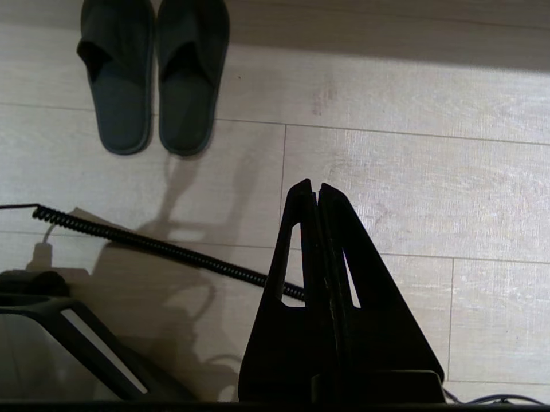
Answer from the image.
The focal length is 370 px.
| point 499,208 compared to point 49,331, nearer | Point 49,331 |
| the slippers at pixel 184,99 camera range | 575 millimetres |
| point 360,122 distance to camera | 592 millimetres |
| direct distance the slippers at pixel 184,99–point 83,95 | 160 millimetres |
